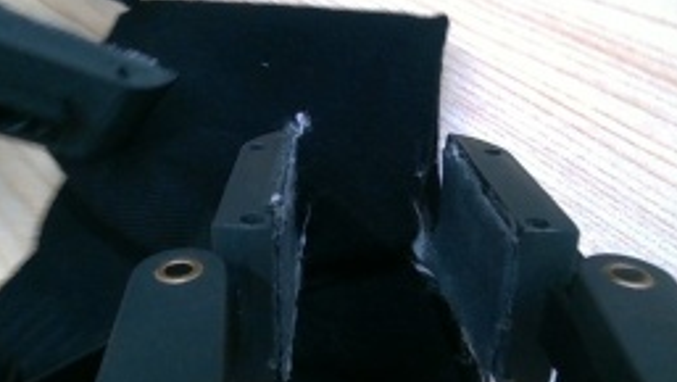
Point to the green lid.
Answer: I don't see the green lid anywhere in the frame.
